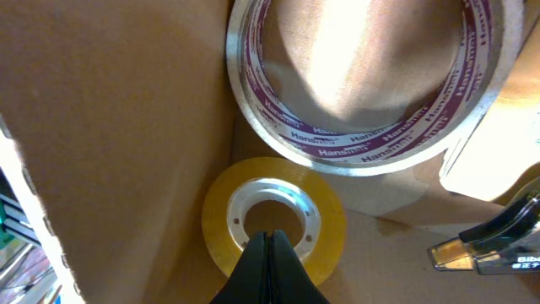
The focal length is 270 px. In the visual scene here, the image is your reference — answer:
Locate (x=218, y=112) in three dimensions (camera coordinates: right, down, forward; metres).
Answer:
(-0.020, -0.015, 0.112)

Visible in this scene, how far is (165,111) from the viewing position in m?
0.071

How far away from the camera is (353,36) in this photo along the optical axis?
0.107 metres

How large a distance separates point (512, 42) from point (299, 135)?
77 millimetres

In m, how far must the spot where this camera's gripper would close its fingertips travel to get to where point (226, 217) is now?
0.027

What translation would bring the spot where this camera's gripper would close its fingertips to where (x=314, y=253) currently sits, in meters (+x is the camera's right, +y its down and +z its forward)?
(0.018, 0.005, 0.012)

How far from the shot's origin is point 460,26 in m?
0.097

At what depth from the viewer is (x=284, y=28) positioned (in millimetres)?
111

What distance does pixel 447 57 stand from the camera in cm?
10.3

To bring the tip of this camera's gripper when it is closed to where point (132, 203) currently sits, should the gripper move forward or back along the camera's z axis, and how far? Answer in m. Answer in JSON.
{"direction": "back", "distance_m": 0.028}

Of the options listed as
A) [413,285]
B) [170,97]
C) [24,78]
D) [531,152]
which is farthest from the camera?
[413,285]

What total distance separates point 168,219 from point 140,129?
3.8 cm

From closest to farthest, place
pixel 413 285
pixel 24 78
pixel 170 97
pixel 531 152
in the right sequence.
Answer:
pixel 24 78
pixel 170 97
pixel 531 152
pixel 413 285

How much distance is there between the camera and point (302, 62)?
0.117 metres

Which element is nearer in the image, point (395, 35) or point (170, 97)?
point (170, 97)

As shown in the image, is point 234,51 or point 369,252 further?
point 369,252

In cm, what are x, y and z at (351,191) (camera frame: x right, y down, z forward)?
(4.6, 2.2, 14.9)

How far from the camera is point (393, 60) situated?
10.8 centimetres

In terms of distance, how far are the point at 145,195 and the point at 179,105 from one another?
2.6 cm

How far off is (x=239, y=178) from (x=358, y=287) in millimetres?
70

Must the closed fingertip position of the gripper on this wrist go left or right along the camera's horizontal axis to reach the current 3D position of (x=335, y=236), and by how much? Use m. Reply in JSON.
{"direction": "right", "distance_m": 0.028}

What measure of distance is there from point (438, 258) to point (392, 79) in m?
0.075

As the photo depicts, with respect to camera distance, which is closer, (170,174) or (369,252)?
(170,174)

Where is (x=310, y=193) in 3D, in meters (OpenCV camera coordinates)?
(0.018, 0.019, 0.118)

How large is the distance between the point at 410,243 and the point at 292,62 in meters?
0.108

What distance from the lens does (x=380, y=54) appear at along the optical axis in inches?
4.25

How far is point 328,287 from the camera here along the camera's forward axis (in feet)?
0.379
